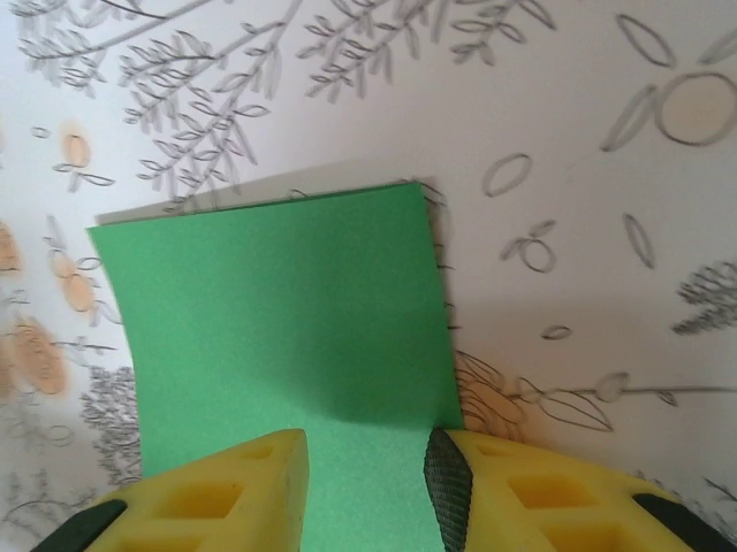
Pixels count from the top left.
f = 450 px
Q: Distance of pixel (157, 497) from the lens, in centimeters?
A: 6.3 centimeters
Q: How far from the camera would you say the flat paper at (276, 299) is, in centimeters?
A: 9.7 centimeters
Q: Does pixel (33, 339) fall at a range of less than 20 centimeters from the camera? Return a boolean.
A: true
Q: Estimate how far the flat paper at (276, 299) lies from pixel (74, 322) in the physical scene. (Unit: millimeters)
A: 83 millimeters
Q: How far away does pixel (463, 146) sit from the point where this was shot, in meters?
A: 0.073 meters
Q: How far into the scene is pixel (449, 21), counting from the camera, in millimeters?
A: 69 millimeters
